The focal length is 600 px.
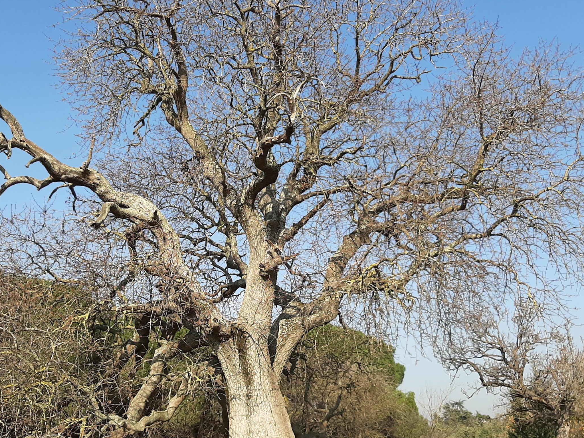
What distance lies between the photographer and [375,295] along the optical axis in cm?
1057

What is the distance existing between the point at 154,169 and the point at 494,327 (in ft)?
26.9

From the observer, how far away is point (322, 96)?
43.1ft

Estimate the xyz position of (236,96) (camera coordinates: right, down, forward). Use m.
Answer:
(-1.23, -2.65, 13.09)

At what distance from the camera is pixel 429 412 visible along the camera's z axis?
122 feet

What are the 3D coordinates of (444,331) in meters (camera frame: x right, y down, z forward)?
(2.74, 2.02, 10.78)

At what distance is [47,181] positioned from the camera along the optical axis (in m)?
10.8

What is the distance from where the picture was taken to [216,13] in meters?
12.4

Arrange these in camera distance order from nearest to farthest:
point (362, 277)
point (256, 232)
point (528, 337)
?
point (362, 277) → point (256, 232) → point (528, 337)

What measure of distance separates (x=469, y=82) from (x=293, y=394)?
14844 millimetres

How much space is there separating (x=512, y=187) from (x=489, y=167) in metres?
0.56

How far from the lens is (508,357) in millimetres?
26651

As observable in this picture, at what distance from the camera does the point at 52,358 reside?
29.1 feet

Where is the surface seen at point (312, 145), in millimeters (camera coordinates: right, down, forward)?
(427, -1546, 12838)

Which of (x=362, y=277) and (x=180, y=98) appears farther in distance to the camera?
(x=180, y=98)

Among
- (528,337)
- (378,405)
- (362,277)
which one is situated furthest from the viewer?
(378,405)

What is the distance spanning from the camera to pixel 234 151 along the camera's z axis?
14.0 m

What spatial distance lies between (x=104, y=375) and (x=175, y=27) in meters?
7.15

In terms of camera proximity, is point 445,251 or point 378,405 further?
point 378,405

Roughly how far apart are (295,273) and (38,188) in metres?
4.98

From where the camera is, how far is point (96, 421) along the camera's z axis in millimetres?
9734

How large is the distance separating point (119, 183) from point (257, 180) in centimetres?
399

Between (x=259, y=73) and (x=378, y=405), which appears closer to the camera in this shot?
(x=259, y=73)
